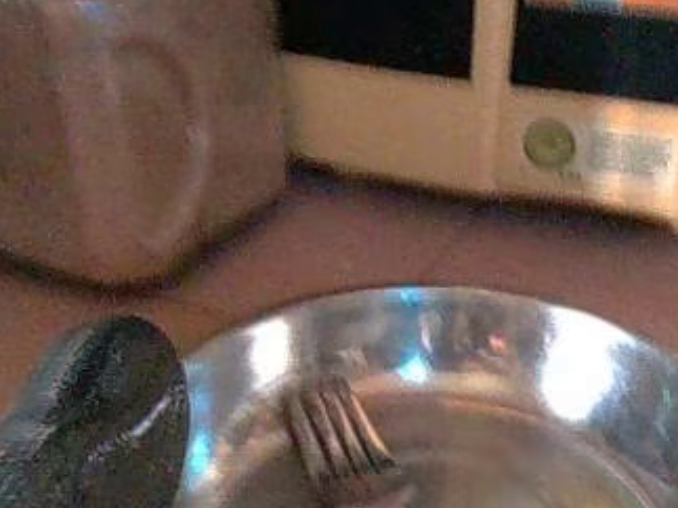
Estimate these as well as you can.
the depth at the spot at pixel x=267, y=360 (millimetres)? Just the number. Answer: 235
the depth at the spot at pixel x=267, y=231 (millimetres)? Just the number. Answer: 354
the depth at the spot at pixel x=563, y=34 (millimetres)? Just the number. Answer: 302
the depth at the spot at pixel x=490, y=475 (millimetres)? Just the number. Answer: 226
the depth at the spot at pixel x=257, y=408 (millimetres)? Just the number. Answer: 231
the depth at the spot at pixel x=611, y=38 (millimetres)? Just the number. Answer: 296
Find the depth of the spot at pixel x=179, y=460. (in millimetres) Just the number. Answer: 94
